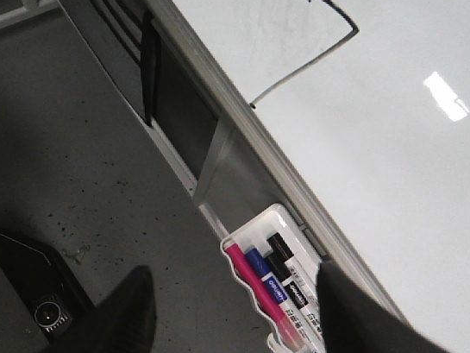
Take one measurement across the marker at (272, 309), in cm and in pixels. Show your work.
Actual span ≈ 13.4 cm
Edge pixels: (227, 242), (300, 350)
Apparent span = √((300 - 227)² + (350 - 242)²) = 130 px
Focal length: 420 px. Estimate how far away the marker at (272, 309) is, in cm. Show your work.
Distance from the camera = focal length · actual span / apparent span = 420 · 13.4 / 130 = 43.3 cm
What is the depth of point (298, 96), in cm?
31.1
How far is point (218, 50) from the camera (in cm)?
33.8
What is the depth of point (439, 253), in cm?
28.2
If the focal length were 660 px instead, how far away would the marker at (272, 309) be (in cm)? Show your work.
Distance from the camera = focal length · actual span / apparent span = 660 · 13.4 / 130 = 68.0 cm
